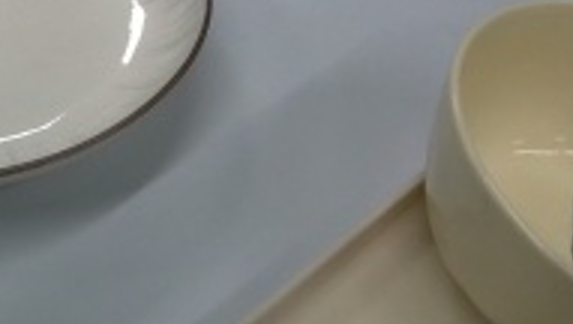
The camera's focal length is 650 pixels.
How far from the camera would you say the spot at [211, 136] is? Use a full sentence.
The depth of the spot at [211, 136] is 23.6 cm.
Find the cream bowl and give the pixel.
[547, 175]
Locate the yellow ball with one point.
I can't spot any yellow ball.
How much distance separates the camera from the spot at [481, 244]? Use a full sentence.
The spot at [481, 244] is at a depth of 17.3 cm.
